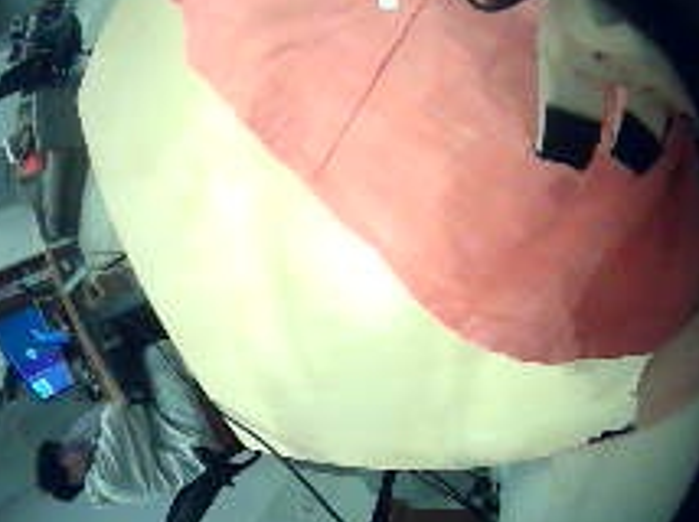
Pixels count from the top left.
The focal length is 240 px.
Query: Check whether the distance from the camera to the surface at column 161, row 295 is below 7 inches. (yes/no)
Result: No
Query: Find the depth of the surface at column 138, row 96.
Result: The surface at column 138, row 96 sits about 7.2 inches away.
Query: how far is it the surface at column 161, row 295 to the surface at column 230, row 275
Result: The distance is about 6.4 inches.
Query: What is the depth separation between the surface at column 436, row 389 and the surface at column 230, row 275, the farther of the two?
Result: Just about 1.5 inches.
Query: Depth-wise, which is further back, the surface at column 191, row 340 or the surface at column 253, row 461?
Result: The farther one is the surface at column 253, row 461.
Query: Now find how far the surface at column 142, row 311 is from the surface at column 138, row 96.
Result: Approximately 60.7 inches.
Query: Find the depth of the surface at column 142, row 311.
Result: About 46.0 inches.
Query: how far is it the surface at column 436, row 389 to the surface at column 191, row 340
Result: About 11.9 inches, straight-line.
